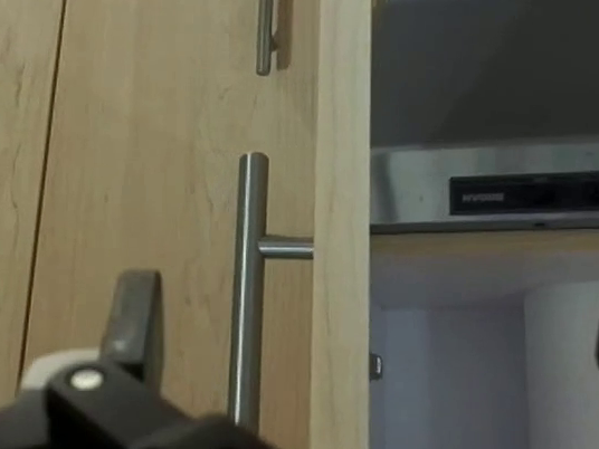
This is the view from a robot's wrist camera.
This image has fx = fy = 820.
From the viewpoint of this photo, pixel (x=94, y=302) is 671 millimeters away.
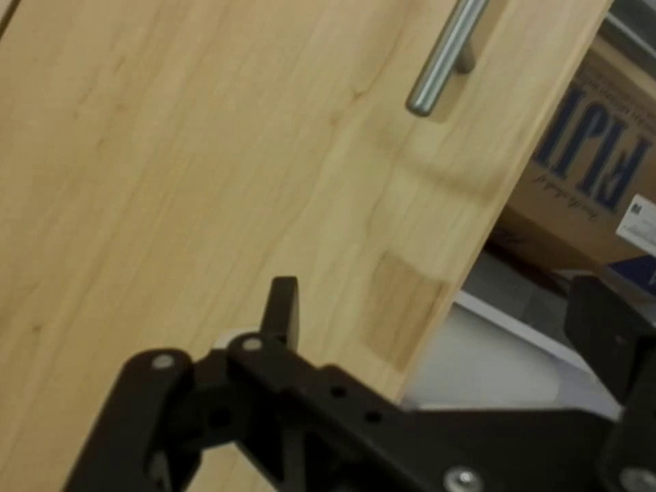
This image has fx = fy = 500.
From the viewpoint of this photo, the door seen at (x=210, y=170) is 281 millimeters away.
